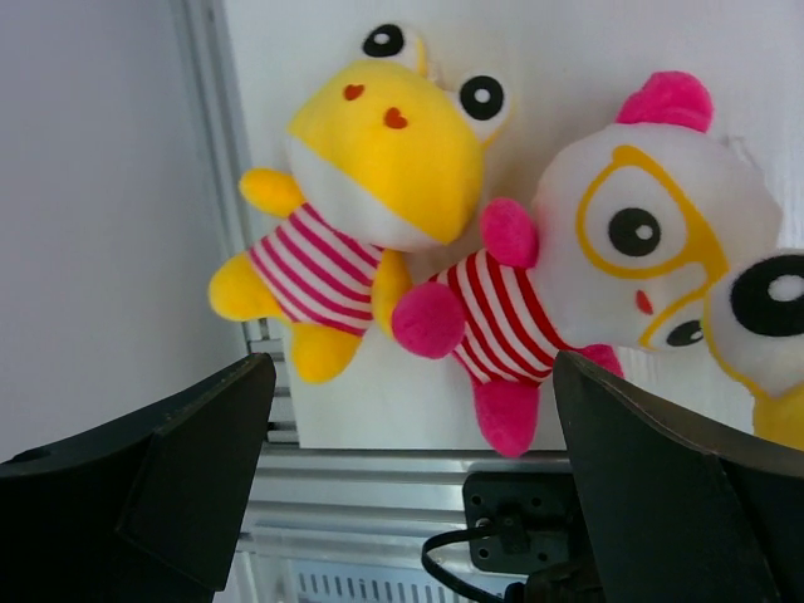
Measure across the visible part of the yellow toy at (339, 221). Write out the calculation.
Real span ≈ 16.2 cm
Opposite edges: (271, 317), (438, 86)
Span in pixels = √((438 - 271)² + (317 - 86)²) = 285 px
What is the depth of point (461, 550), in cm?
35.3
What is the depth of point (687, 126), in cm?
21.9
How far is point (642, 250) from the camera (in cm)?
20.5
